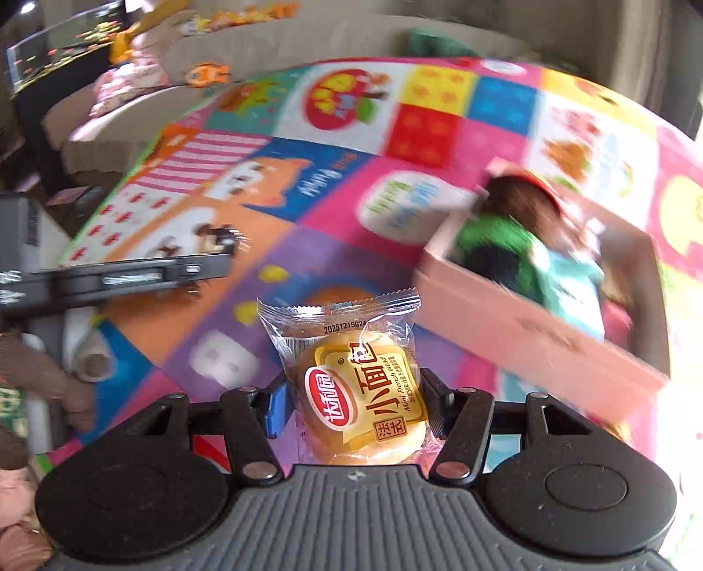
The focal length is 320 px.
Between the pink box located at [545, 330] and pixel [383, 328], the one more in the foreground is pixel [383, 328].
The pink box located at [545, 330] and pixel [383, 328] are 0.121 m apart.
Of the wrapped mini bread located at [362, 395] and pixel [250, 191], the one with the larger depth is pixel [250, 191].
